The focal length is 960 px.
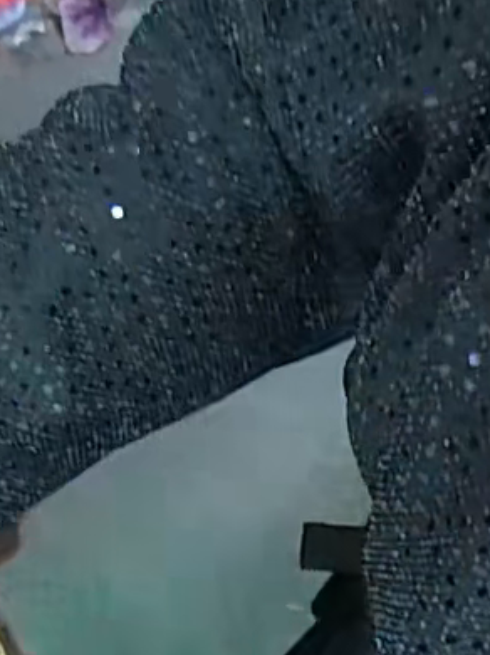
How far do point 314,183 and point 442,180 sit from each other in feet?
0.13

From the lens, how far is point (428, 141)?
0.24 meters

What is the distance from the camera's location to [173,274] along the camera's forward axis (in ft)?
0.93

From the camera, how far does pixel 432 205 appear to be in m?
0.24

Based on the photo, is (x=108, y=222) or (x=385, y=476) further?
(x=108, y=222)

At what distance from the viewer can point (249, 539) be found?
1.26 meters

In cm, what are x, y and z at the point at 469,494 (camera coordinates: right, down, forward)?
(4.7, 3.5, 20.1)

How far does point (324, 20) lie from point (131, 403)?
0.12m

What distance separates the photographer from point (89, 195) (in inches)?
10.78

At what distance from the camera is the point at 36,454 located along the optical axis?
287mm

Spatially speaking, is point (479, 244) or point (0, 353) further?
point (0, 353)

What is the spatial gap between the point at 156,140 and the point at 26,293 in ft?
0.18

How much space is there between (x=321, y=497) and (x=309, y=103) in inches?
41.43

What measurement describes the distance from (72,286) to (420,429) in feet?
0.36

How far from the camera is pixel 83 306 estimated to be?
27.5 cm

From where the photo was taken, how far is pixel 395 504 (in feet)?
0.74

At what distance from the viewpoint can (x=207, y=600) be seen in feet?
4.13

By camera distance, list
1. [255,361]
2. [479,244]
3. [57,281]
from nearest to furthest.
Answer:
[479,244], [57,281], [255,361]

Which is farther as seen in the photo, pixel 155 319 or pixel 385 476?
pixel 155 319

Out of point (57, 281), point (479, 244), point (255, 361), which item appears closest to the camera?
point (479, 244)

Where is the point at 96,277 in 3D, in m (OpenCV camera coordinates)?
(-0.042, -0.013, 0.274)

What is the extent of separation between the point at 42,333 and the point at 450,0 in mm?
135

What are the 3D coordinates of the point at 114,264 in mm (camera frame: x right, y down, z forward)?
(-37, -17, 276)
